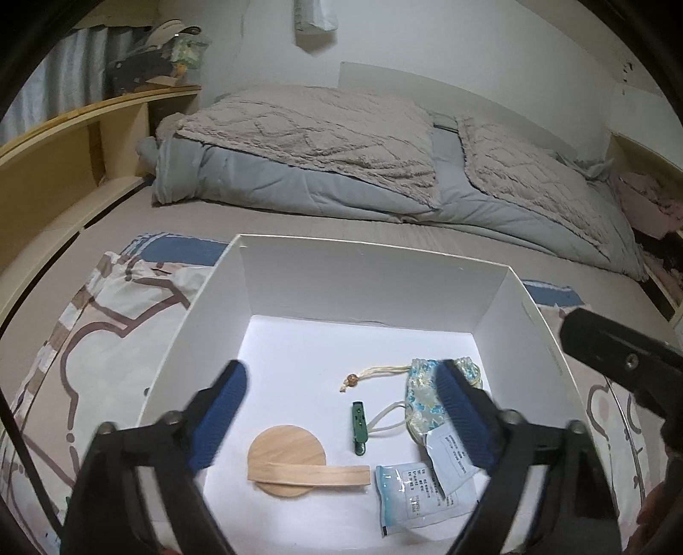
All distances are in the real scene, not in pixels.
Measured point to point, the spot at pixel [386, 423] and the spot at pixel [532, 395] are 149 mm apart.
The depth of the spot at pixel [543, 240] is 587 mm.
The segment joining the spot at pixel [357, 207] and the spot at pixel [349, 264] has a length of 352 mm.
